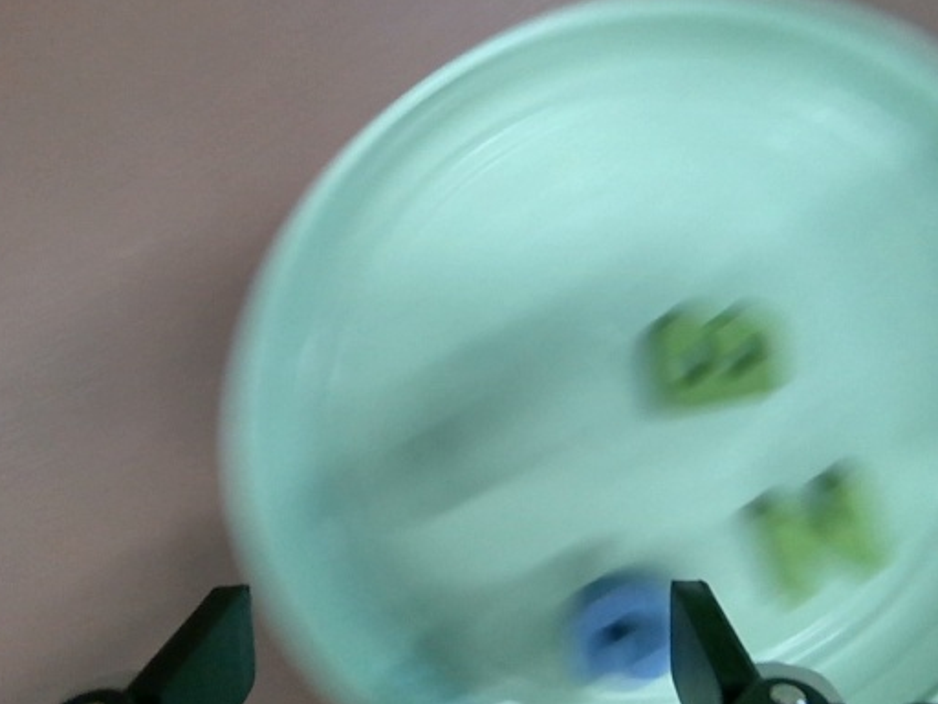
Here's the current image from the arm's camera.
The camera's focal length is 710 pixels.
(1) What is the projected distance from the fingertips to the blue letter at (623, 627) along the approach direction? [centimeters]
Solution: 2.4
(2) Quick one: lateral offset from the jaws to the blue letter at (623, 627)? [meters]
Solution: 0.042 to the right
